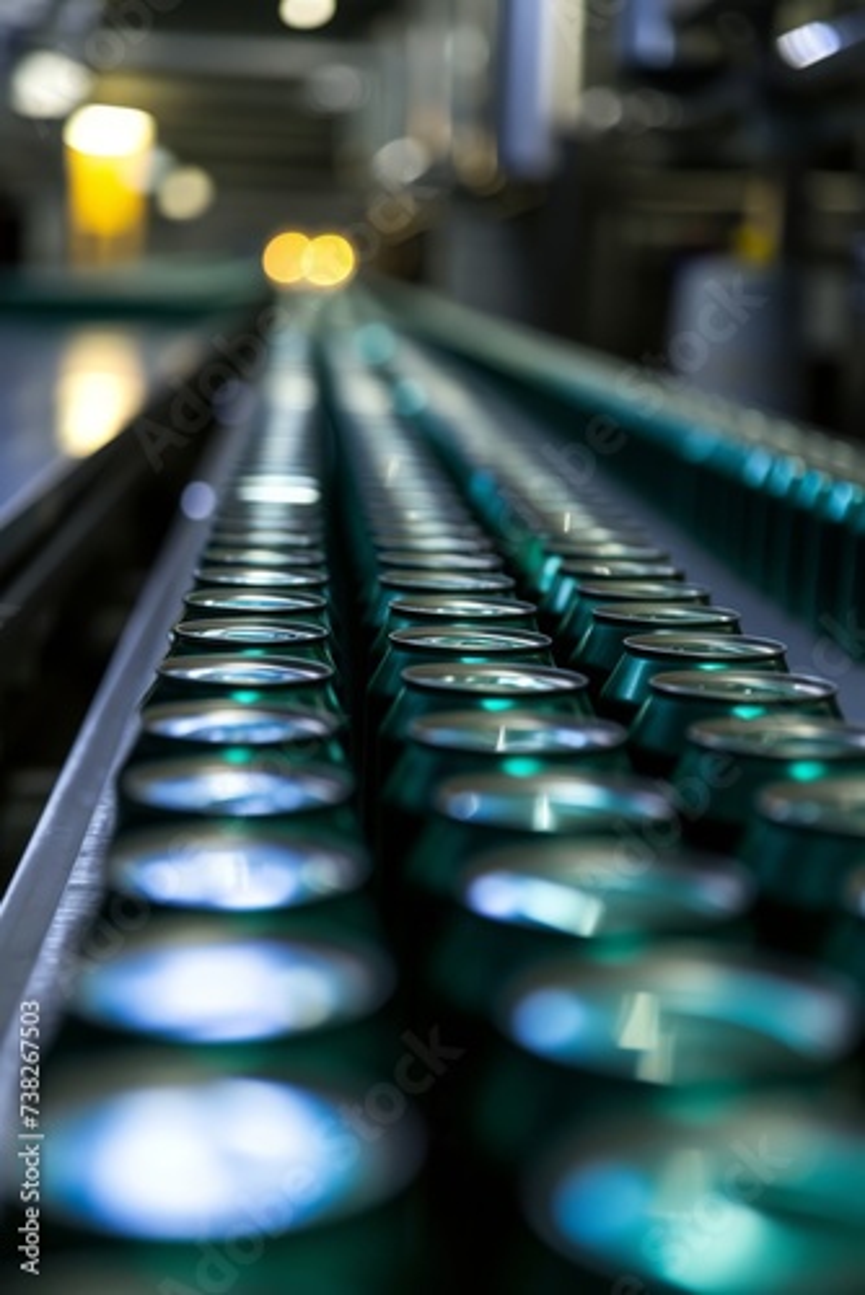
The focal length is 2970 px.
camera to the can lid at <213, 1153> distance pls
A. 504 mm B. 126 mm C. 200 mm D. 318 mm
A

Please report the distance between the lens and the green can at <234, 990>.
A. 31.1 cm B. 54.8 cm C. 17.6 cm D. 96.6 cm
B

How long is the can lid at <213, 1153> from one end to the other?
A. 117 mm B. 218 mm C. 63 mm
C

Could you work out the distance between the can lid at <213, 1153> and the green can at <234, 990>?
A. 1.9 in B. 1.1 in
A

